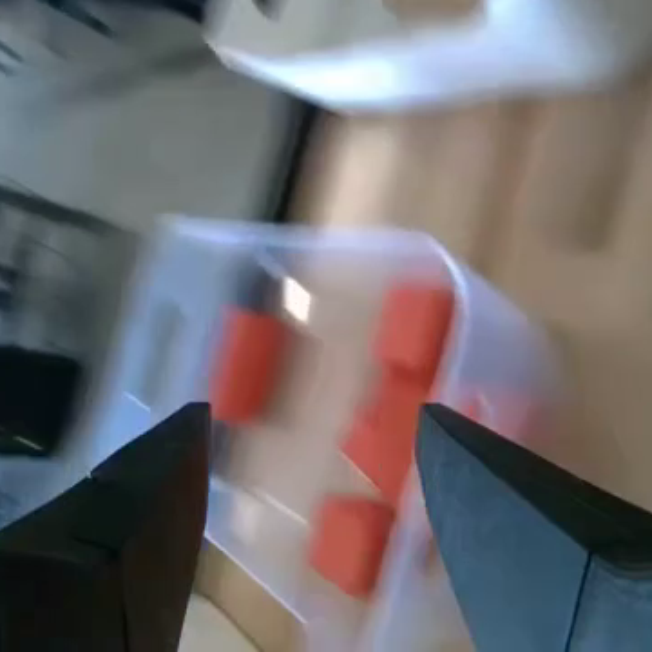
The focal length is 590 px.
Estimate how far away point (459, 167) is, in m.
0.26
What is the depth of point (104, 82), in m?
3.24
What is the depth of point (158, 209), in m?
2.46
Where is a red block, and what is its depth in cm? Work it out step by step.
Pixel: (357, 518)
Edges: (337, 586), (361, 498)
Span in the image = sqrt((361 - 337)^2 + (586 - 498)^2) = 91 px
True span: about 3.4 cm
Depth = focal length * true span / span in the image = 590 * 3.4 / 91 = 22.0 cm
